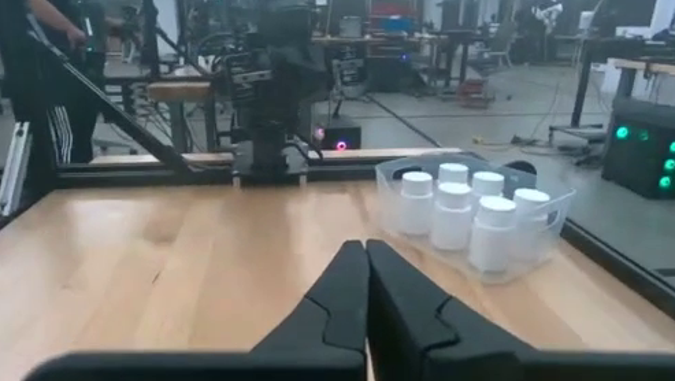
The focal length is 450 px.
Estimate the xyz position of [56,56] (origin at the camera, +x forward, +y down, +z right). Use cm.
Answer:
(65.3, -20.0, -41.9)

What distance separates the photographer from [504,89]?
492.6 cm

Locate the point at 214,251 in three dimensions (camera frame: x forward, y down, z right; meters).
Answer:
(0.517, 0.071, -0.144)

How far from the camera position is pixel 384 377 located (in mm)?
82

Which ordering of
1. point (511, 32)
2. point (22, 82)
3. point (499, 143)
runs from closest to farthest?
1. point (22, 82)
2. point (499, 143)
3. point (511, 32)

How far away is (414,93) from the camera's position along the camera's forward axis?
503.4 centimetres

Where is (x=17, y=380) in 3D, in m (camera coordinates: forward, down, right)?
(0.319, 0.141, -0.238)

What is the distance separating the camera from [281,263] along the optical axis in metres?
0.493

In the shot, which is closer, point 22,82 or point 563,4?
point 22,82

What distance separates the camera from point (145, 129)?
27.36 inches

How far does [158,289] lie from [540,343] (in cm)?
35.4

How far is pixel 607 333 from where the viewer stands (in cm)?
39.3

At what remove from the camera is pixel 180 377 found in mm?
35

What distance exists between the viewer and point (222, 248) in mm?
525

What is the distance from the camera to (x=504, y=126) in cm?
444.7

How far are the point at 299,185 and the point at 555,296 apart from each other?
0.418 meters

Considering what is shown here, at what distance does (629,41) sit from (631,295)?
12.991ft

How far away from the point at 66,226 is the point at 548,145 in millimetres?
4231

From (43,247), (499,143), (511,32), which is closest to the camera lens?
(43,247)

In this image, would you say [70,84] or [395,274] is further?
[70,84]

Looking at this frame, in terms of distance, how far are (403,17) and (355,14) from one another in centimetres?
50.4

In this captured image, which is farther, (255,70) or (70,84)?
(70,84)

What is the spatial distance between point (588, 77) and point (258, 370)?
4808 millimetres
